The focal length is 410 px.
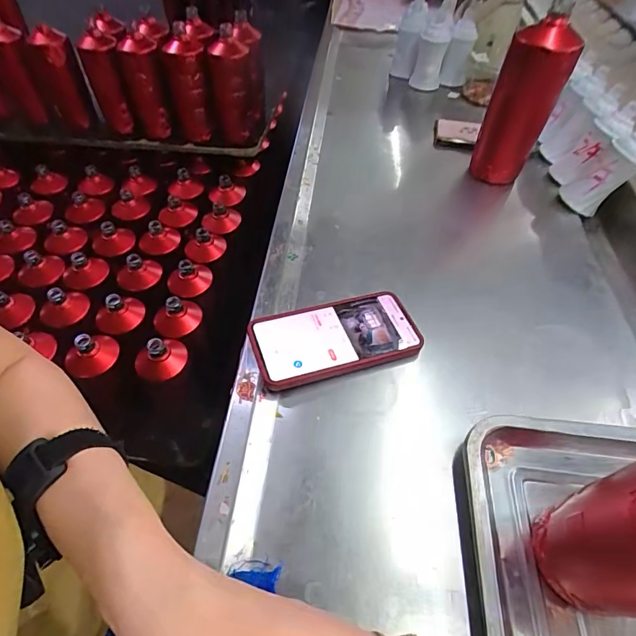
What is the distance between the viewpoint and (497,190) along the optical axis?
70.5 centimetres

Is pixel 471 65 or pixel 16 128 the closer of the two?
pixel 471 65

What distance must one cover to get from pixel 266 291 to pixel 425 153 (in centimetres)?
82.4

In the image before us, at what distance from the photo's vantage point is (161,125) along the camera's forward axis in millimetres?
949

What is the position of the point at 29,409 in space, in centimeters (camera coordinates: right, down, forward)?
(-18.7, 6.0, 25.4)

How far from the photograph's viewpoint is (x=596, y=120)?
2.129 feet

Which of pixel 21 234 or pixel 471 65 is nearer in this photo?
pixel 21 234

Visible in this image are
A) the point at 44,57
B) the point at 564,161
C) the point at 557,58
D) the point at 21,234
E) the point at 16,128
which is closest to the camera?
the point at 557,58

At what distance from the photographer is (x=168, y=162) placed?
1.005 metres

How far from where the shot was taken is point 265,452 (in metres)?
0.350

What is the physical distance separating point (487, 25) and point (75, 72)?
0.859 m

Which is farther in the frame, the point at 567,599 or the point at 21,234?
the point at 21,234

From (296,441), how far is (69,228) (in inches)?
28.26

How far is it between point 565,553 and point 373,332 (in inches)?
9.22

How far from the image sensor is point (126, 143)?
0.954 meters

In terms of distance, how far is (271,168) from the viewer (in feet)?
3.217

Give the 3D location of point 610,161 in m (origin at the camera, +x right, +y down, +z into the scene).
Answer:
(0.394, -0.210, 0.596)

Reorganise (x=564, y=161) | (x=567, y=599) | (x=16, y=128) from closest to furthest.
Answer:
(x=567, y=599) < (x=564, y=161) < (x=16, y=128)

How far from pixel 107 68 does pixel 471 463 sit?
105.2 cm

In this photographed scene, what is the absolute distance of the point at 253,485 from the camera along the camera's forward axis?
32.8cm

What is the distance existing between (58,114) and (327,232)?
708 millimetres

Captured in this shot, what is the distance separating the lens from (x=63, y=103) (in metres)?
0.938

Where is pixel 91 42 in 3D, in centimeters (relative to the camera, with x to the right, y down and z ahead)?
(-44.6, -53.6, 81.6)
